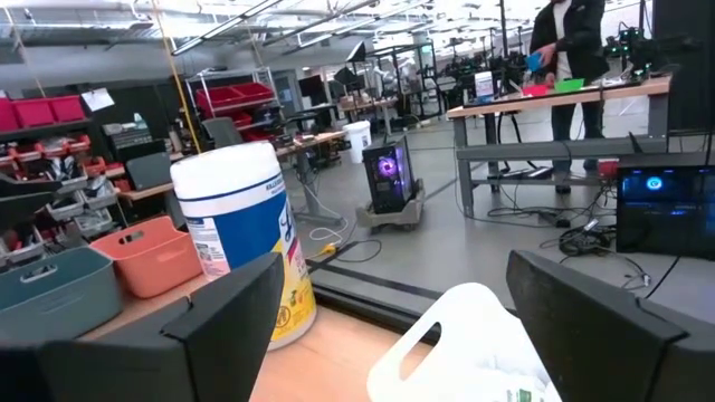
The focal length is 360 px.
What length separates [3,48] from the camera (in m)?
3.154

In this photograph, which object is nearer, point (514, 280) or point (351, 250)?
point (514, 280)

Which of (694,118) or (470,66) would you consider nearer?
(694,118)

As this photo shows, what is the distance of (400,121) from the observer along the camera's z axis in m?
4.747

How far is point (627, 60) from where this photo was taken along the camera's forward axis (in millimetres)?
2123

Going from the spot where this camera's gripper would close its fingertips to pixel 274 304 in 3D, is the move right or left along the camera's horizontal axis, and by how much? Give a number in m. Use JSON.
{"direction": "left", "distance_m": 0.034}

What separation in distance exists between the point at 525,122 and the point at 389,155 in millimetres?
1749

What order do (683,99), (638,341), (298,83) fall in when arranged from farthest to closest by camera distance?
(298,83)
(683,99)
(638,341)

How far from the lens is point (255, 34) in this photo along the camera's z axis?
14.341 ft

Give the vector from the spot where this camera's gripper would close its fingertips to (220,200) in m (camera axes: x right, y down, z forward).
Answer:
(-0.134, -0.021, 0.210)

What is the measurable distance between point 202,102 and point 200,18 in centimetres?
121.2

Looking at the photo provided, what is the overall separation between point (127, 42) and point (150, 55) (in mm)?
216

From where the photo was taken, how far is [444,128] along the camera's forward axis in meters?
4.869

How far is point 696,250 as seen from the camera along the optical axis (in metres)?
1.671

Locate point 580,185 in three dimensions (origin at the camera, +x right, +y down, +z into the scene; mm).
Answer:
(1515, -117, 2459)

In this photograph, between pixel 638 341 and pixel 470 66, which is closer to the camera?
pixel 638 341

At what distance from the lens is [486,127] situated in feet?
8.979

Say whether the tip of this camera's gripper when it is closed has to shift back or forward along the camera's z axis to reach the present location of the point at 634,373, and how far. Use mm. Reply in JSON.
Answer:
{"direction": "back", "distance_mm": 46}

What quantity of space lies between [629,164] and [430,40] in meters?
3.555

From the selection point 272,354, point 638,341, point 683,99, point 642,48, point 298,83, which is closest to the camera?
point 638,341

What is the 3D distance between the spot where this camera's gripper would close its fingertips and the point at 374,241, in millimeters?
2419

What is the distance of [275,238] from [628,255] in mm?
2033

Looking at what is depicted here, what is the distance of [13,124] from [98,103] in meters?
1.895

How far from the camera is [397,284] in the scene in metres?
1.930

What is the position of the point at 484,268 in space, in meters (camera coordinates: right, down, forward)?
(0.662, 0.349, 1.912)

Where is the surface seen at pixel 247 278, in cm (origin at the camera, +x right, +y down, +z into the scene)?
(-2.6, 1.8, 8.4)

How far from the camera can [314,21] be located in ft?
14.461
